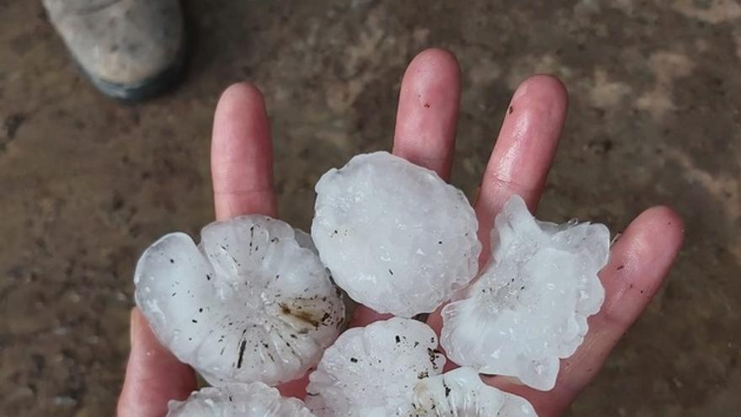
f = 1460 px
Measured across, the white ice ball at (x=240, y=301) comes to 0.06 metres.
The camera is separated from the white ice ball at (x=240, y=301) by 0.40 metres.
